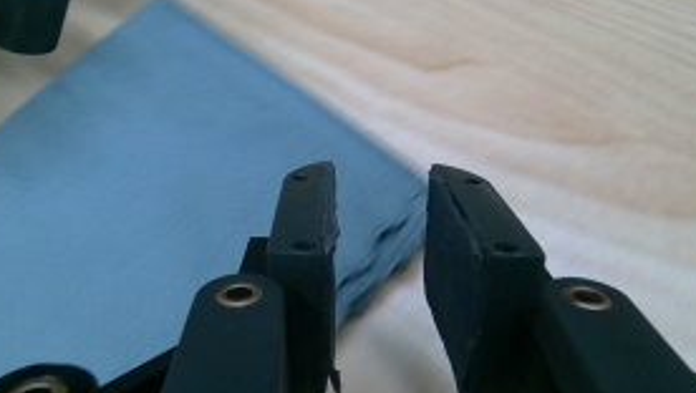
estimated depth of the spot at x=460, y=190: 9.1 centimetres.
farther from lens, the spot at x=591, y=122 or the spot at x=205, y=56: The spot at x=205, y=56.
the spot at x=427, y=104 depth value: 16.9 centimetres.
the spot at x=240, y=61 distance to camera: 18.9 centimetres.
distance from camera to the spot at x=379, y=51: 18.5 centimetres.
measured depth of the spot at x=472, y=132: 16.1 centimetres.
